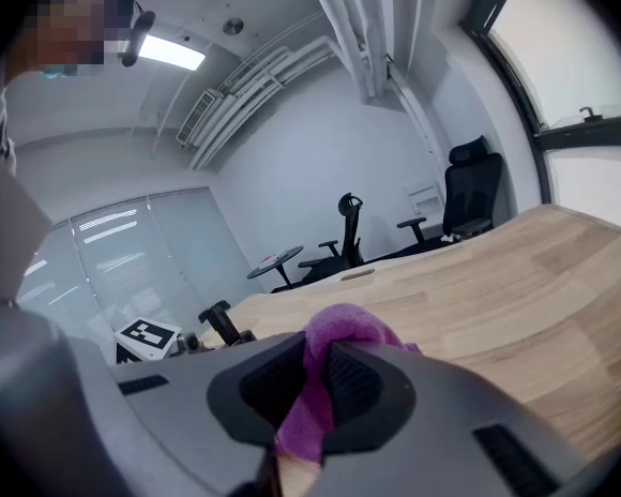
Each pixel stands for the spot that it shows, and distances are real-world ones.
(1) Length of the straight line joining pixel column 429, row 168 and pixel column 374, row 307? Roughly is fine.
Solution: 6 feet.
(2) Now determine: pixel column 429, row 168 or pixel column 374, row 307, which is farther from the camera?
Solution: Pixel column 429, row 168.
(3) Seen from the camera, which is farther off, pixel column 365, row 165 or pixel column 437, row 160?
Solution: Pixel column 365, row 165.
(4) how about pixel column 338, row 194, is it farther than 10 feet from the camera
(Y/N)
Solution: N.
